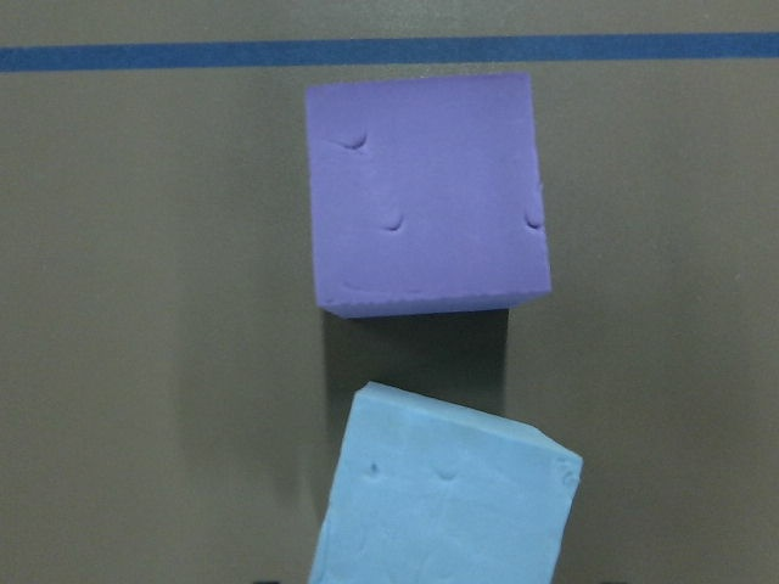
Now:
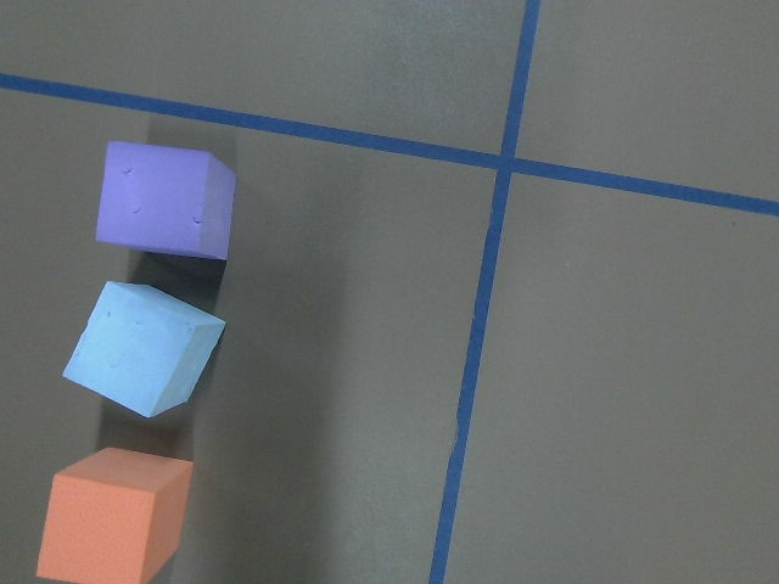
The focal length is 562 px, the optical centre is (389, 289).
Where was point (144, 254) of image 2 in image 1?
[347, 321]
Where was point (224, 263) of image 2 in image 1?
[507, 316]
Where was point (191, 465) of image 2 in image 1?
out of view
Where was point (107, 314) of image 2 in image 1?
[370, 470]
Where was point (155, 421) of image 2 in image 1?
out of view
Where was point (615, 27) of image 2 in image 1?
out of view
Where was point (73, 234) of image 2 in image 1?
[212, 308]
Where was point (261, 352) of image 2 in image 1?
[610, 475]
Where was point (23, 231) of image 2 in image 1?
[119, 319]
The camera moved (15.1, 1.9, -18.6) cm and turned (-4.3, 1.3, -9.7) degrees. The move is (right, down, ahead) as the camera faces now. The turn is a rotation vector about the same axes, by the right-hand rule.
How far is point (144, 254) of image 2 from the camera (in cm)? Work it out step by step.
Same point in image 1: (347, 321)
Lens distortion: small
Without the rotation = (347, 321) rotated by (4.3, -1.3, 9.7) degrees = (333, 270)
Parallax in x = 333 - 144 = 189 px
Pixels from centre = 333 - 389 = -56 px
Depth = (focal length × move right - pixels from centre × move ahead) / parallax = (562 × 15.1 - (-56) × (-18.6)) / 189 = (8486.2 - 1041.6) / 189 = 7444.6 / 189 = 39.4 cm
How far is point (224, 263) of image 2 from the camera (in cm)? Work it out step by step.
Same point in image 1: (507, 316)
Lens distortion: small
Without the rotation = (507, 316) rotated by (4.3, -1.3, 9.7) degrees = (491, 292)
Parallax in x = 491 - 224 = 267 px
Pixels from centre = 491 - 389 = 102 px
Depth = (focal length × move right - pixels from centre × move ahead) / parallax = (562 × 15.1 - 102 × (-18.6)) / 267 = (8486.2 - (-1897.2)) / 267 = 10383.4 / 267 = 38.9 cm
